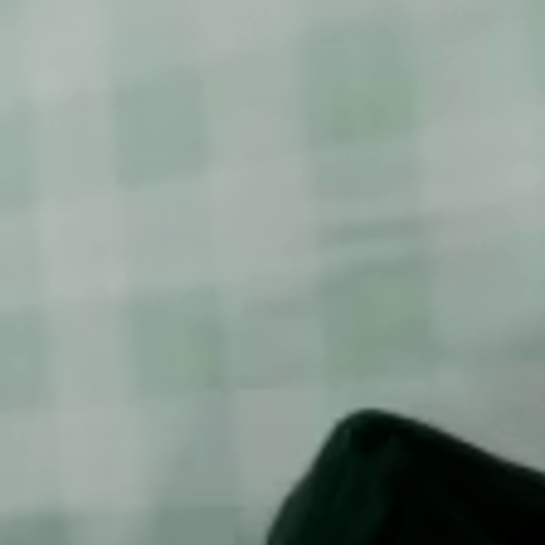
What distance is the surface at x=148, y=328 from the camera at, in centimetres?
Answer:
41.5 cm
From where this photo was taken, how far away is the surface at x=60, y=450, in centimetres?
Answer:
43.1 cm
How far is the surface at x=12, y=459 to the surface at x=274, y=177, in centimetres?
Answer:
15.7 cm
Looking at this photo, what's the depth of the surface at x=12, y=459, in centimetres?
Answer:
44.2 cm
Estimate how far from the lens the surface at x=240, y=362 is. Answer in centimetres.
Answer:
39.7 cm
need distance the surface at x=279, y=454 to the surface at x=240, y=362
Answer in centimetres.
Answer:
3.6 cm
